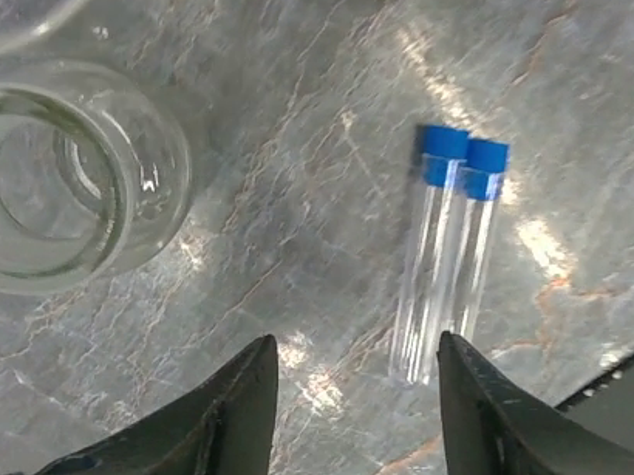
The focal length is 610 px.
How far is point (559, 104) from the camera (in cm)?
18.5
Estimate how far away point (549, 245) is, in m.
0.20
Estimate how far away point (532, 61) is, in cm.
18.0
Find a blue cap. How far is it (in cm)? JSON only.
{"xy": [446, 143], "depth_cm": 17.5}
